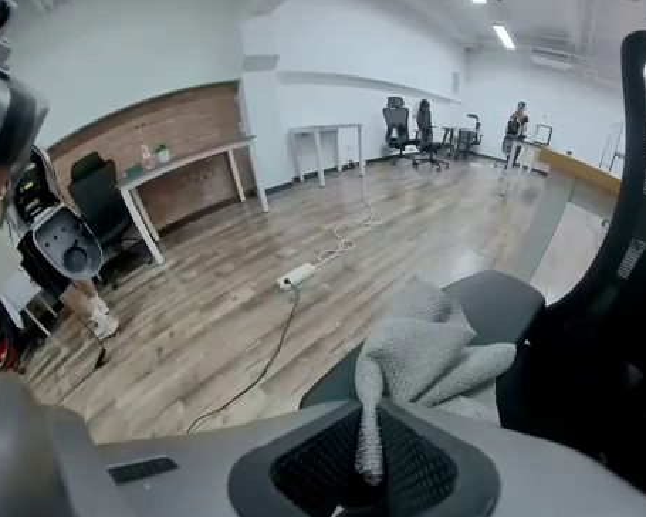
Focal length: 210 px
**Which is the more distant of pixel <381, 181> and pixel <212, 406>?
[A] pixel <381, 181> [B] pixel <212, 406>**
[A]

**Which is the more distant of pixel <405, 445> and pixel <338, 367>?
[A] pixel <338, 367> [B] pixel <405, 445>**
[A]

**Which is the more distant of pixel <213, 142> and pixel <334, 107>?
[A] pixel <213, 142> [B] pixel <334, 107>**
[B]

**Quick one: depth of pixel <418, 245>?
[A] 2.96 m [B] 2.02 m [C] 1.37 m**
[C]

